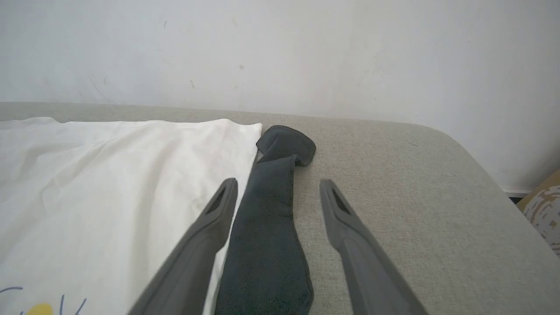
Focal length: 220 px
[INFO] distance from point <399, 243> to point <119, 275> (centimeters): 25.9
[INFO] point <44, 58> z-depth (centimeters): 50.5
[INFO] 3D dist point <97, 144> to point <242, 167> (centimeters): 20.6
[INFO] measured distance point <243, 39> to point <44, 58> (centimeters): 50.9
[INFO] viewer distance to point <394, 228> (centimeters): 23.0
